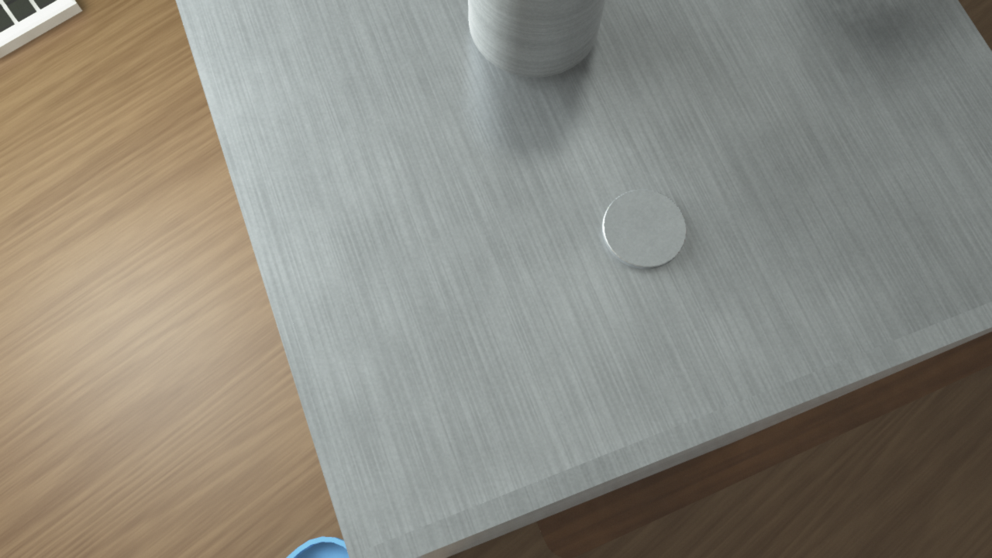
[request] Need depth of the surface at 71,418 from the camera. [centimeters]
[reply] 56.0 cm
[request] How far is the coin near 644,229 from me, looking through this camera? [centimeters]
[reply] 21.7 cm
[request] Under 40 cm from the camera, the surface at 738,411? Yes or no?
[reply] Yes
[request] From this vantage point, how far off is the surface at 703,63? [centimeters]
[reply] 23.5 cm
